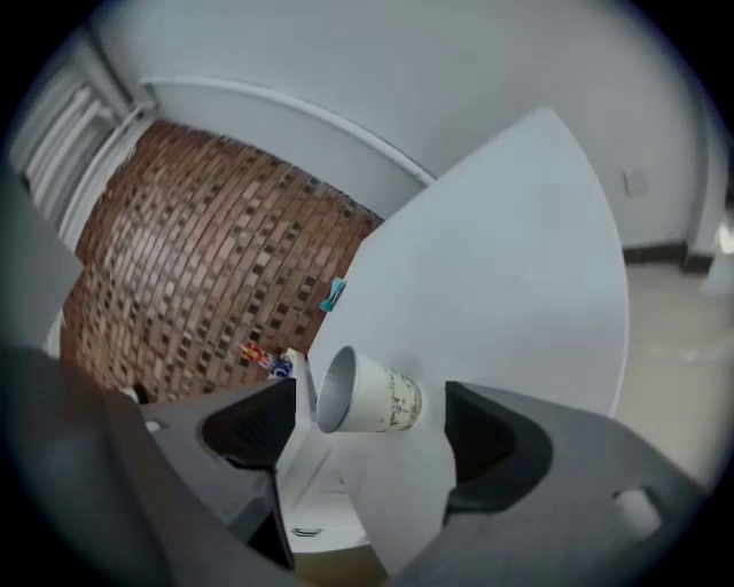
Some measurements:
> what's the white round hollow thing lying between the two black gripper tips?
a paper cup
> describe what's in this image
A fisheye view from a gripper shows a white cup between its black fingertips over a white table, with a brown brick-patterned floor and pale walls beyond.
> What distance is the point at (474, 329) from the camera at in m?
approx. 0.147 m
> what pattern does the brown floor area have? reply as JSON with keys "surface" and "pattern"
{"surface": "brown floor", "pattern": "brick-like rectangles with scattered dark blocks"}
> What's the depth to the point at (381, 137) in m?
approx. 0.484 m
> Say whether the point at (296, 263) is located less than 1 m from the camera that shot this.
yes
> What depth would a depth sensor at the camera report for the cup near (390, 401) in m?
approx. 0.128 m
